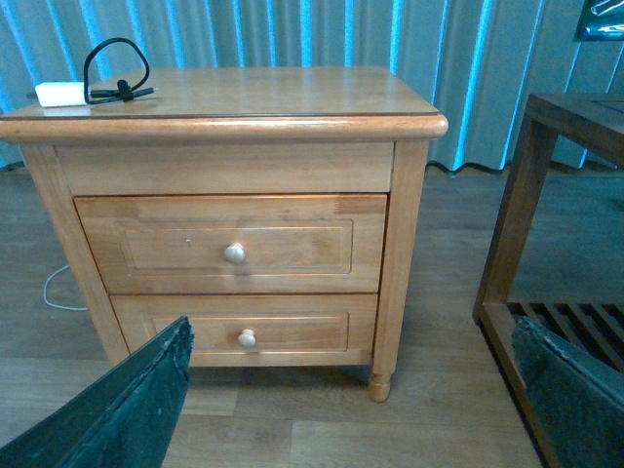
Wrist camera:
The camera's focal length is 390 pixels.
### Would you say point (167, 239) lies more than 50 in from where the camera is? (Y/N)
N

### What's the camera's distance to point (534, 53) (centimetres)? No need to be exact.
approximately 143 cm

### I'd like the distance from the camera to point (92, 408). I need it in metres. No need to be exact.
approximately 0.06 m

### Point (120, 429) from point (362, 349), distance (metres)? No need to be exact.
approximately 0.56 m

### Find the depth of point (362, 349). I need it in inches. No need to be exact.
approximately 23 in

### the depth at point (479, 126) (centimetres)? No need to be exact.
approximately 159 cm

